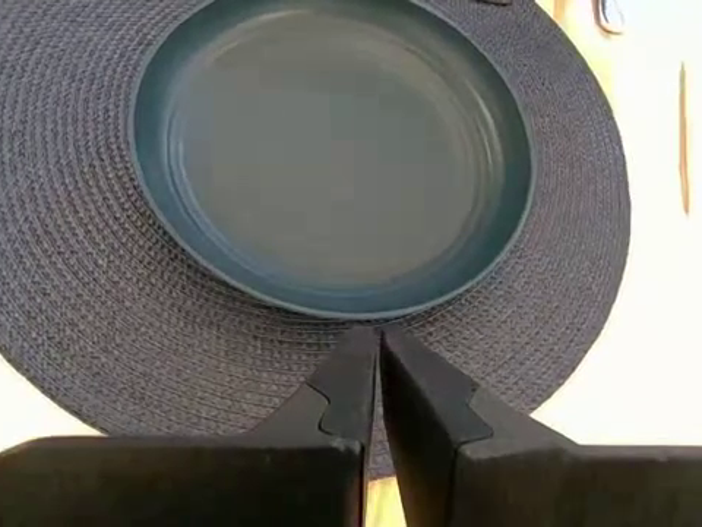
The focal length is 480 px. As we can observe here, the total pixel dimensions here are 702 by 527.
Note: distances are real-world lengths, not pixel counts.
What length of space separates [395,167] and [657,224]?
160 millimetres

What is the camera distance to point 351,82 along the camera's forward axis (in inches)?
10.97

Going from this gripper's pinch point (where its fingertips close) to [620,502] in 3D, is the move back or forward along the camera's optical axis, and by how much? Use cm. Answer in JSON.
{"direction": "back", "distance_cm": 7.4}

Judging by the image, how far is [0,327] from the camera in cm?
19.4

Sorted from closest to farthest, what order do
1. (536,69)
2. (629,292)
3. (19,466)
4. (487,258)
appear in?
1. (19,466)
2. (487,258)
3. (629,292)
4. (536,69)

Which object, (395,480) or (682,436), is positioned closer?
(395,480)

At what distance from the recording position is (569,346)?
0.793 feet

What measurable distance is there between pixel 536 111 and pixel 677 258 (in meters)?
0.119

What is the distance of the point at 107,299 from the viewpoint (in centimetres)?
20.8

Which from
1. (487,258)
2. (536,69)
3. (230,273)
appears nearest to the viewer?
(230,273)

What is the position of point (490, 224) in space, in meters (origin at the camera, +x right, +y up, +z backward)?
(0.070, 0.019, -0.242)

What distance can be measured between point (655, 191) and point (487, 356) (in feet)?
0.528

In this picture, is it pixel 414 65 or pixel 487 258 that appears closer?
pixel 487 258

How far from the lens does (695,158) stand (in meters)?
0.309

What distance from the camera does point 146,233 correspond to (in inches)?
8.78

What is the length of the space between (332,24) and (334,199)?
108 mm

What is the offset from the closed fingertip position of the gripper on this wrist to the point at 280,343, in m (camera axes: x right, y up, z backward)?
(-0.039, -0.016, -0.106)

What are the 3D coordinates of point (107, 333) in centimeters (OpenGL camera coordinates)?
(-10.7, -3.0, -20.2)

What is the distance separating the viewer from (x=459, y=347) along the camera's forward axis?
231mm

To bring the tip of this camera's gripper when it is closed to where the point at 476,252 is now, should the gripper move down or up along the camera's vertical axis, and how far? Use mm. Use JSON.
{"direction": "up", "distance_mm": 26}

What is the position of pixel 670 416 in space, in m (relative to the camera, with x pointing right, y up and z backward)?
(0.159, -0.076, -0.238)

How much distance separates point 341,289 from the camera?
0.226m

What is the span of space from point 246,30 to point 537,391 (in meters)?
0.241

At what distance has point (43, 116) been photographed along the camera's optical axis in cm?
23.5

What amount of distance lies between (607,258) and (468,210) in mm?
83

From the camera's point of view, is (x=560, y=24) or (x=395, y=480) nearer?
(x=395, y=480)

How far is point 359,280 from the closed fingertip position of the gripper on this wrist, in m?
0.124
